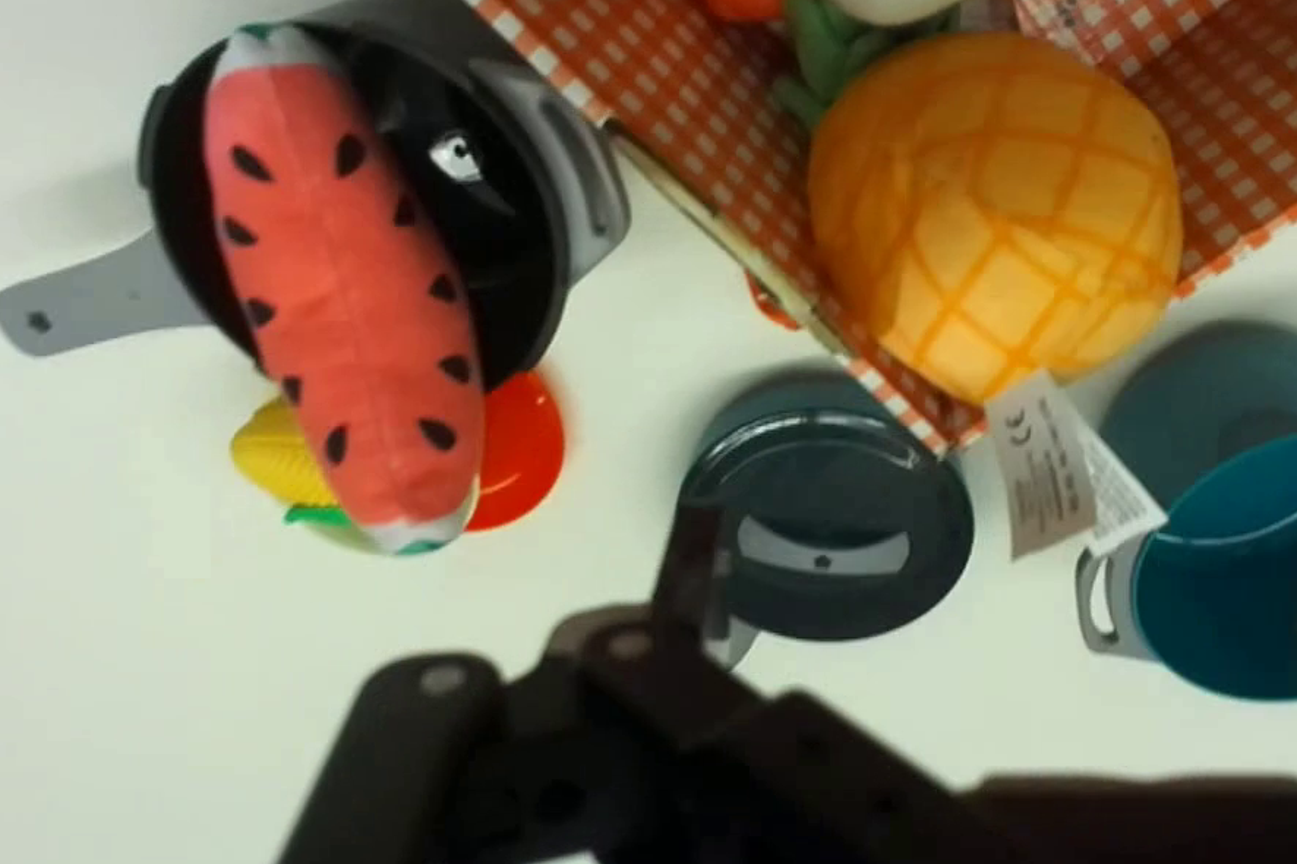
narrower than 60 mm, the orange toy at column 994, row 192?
No.
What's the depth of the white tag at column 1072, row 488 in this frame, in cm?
Close to 23.1 cm.
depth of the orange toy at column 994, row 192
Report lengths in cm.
Depth: 23.0 cm.
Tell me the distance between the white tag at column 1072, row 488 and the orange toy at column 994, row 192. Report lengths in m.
It comes to 0.066 m.
